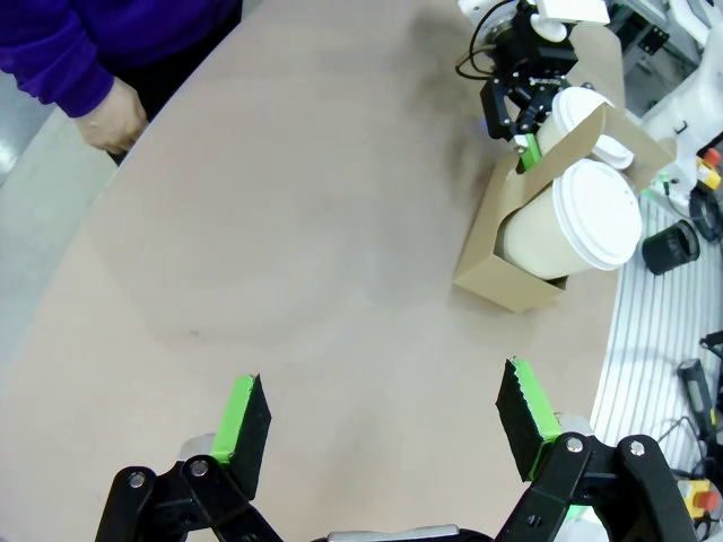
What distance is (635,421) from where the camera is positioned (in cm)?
57.2

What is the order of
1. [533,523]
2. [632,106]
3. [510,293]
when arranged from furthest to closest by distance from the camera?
[632,106], [510,293], [533,523]

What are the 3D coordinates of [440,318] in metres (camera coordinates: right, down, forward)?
(0.079, 0.042, 0.406)

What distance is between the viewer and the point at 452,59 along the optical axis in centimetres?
52.1

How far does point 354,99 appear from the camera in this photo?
1.529 feet

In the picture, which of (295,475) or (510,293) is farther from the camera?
(510,293)

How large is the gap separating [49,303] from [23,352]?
0.061 metres

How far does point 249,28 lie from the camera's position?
1.552 ft

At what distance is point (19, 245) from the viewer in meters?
1.117

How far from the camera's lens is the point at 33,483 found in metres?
0.277

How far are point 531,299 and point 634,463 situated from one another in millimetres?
312

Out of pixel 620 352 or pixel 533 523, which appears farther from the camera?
pixel 620 352

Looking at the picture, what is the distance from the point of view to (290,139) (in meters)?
0.434

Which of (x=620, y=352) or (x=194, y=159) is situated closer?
(x=194, y=159)

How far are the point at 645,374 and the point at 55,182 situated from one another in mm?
1839

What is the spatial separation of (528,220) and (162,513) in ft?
1.036

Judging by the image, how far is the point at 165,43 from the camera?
1.445 feet

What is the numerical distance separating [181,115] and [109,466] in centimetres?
38.2

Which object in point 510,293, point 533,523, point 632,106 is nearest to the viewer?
point 533,523

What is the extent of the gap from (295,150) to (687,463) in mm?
903

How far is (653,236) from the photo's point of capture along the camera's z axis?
0.669 m

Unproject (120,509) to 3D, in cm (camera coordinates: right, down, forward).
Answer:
(-5.6, 5.4, 7.3)

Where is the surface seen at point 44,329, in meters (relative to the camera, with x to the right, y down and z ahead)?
(-0.319, 0.053, 0.324)
